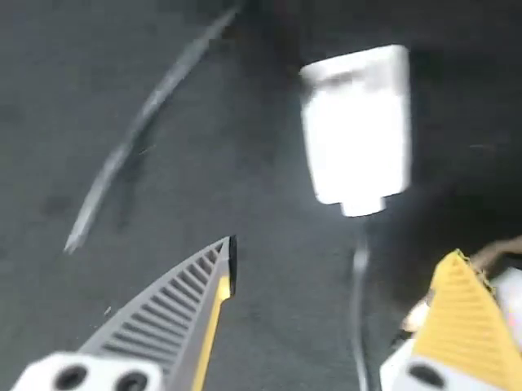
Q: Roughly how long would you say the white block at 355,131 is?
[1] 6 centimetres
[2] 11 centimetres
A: 1
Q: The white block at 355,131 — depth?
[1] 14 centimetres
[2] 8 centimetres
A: 1
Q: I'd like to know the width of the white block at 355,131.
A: 4 centimetres
